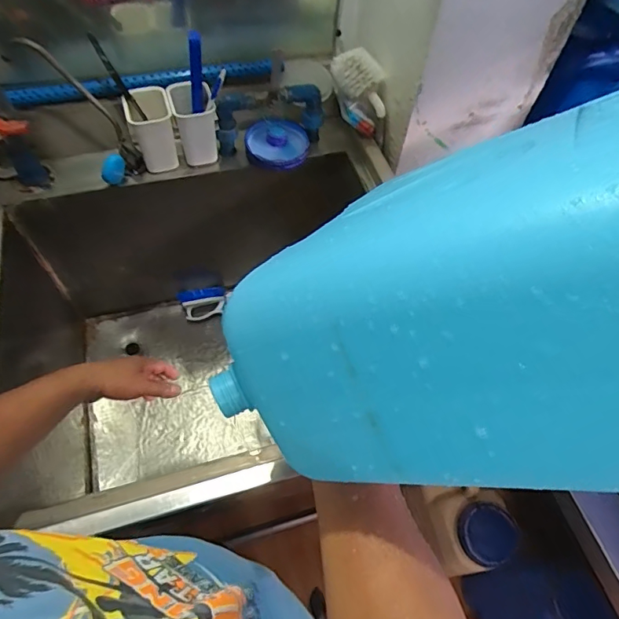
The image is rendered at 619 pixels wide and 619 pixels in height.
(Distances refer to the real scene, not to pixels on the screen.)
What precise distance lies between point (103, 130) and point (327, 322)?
742 millimetres

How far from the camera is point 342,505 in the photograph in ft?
1.17

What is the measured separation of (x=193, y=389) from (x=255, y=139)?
55.0 cm

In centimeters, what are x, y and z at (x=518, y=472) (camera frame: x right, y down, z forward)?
(11.0, 8.6, 24.9)

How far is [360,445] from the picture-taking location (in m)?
0.28

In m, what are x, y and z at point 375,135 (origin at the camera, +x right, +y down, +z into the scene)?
(0.127, -0.332, 0.898)

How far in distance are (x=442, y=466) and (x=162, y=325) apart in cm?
99.5

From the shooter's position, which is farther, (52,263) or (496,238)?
(52,263)

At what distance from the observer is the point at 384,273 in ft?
0.78

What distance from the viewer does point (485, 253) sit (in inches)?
8.14

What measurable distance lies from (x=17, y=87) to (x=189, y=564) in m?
0.82

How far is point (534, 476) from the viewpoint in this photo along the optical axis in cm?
24.7

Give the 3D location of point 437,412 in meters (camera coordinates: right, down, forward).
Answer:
(0.068, 0.054, 0.247)

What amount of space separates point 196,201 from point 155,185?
8.6cm

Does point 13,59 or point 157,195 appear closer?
point 13,59

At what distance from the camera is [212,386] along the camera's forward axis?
13.78 inches

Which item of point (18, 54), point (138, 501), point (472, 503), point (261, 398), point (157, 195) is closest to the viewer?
point (261, 398)

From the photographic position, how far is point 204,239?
3.303 ft

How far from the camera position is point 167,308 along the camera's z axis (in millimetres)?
1175

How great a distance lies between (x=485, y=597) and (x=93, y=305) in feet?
3.71

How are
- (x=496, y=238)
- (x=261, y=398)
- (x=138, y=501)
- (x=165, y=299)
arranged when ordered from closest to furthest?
1. (x=496, y=238)
2. (x=261, y=398)
3. (x=138, y=501)
4. (x=165, y=299)

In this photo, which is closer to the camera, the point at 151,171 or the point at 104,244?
the point at 151,171

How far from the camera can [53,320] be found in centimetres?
106.3
